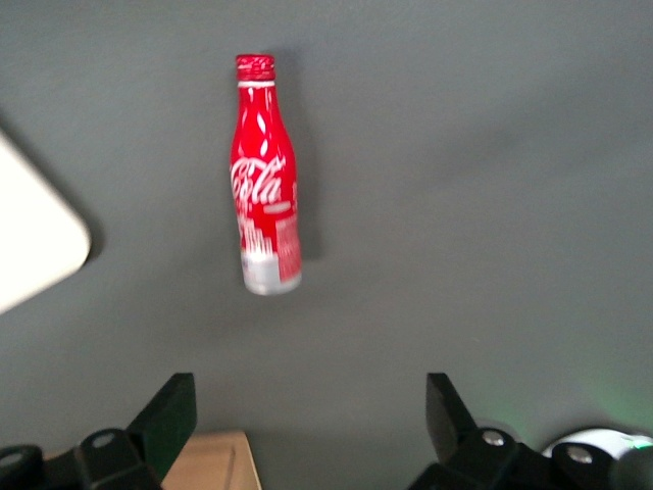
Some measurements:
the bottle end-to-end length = 7 inches.
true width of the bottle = 2 inches.
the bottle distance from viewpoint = 11 inches.
